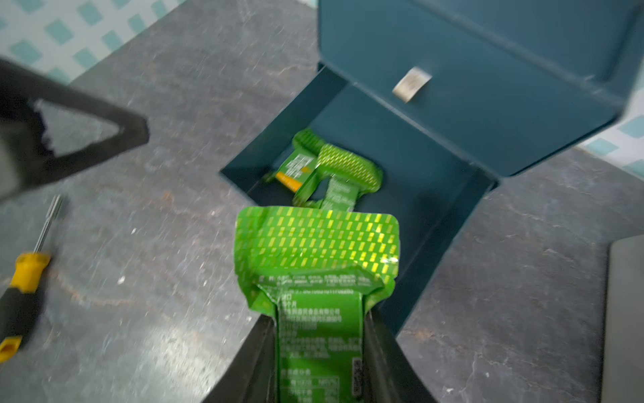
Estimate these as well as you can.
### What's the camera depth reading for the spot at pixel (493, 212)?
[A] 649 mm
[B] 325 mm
B

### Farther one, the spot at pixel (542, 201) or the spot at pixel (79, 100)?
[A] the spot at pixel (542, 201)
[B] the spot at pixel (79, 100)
A

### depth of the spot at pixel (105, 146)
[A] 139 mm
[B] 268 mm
A

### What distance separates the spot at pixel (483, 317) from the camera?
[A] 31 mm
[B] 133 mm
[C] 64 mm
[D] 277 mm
D

